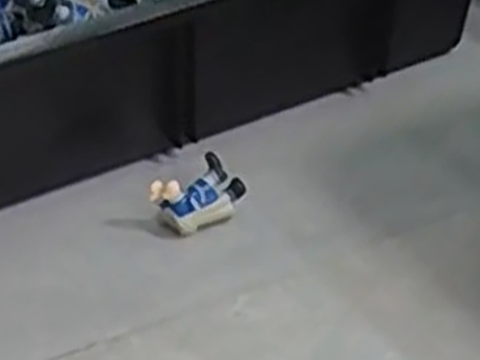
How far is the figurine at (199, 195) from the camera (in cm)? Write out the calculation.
Edges: (161, 222), (240, 178)
Physical size ≈ 4.5 cm
Size in the image = √((240 − 161)² + (222 − 178)²) = 90 px
Focal length ≈ 1040 px
Distance = focal length × physical size ÷ size in the image = 1040 × 4.5 ÷ 90 = 52.0 cm
